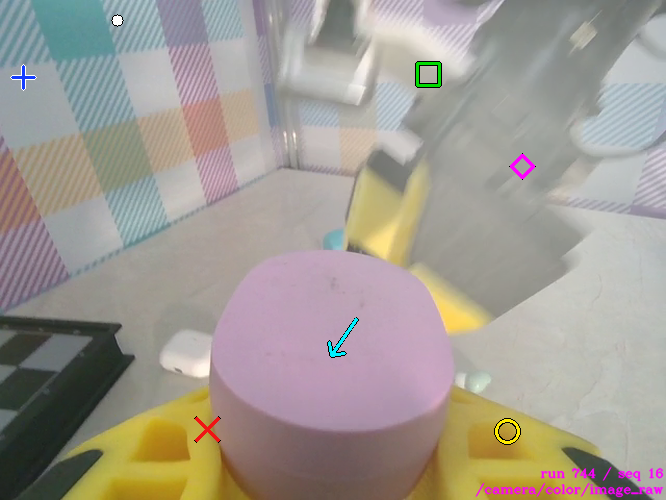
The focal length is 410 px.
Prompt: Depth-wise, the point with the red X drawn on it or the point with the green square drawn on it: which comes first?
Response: The point with the red X drawn on it

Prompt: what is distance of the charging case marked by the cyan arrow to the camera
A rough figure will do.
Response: Approx. 6 cm

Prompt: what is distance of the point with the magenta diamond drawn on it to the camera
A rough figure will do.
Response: Approx. 13 cm

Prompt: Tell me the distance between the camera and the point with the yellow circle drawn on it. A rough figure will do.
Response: Approx. 7 cm

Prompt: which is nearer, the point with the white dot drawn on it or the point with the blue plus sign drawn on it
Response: The point with the blue plus sign drawn on it

